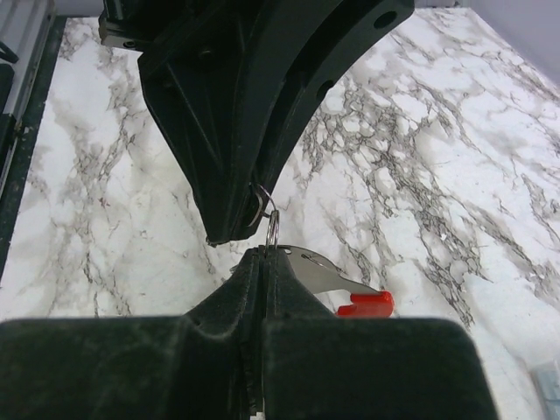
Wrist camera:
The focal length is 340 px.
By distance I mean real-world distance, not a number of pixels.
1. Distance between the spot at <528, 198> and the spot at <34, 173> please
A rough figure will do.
distance from the spot at <528, 198> to the spot at <34, 173> is roughly 53cm
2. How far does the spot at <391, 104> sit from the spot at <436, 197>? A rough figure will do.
The Euclidean distance from the spot at <436, 197> to the spot at <391, 104> measures 16cm.
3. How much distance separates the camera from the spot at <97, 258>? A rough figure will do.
The photo places the spot at <97, 258> at a depth of 30cm.
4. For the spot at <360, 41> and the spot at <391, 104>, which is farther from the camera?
In this photo, of the spot at <360, 41> and the spot at <391, 104>, the more distant one is the spot at <391, 104>.
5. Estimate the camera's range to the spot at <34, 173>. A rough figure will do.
Seen from the camera, the spot at <34, 173> lies at a depth of 35cm.
